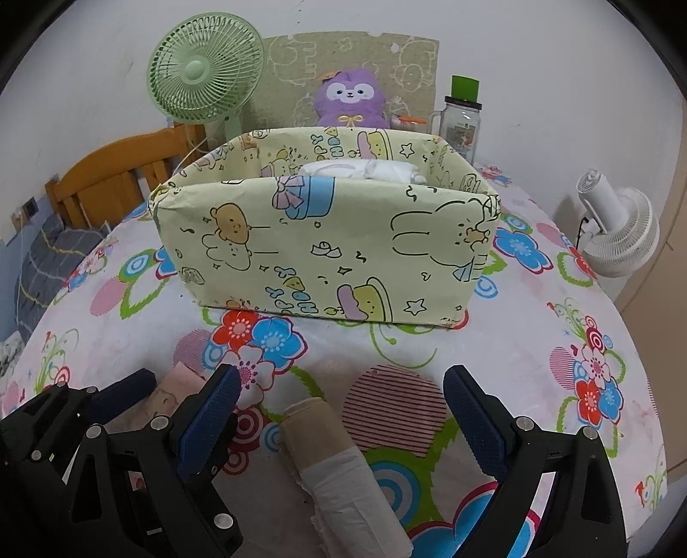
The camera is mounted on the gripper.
camera range to the surface at 132,341:
162 millimetres
distance from camera to the surface at 363,80:
397 millimetres
point-to-point distance the surface at 363,80–the surface at 379,332:
503 millimetres
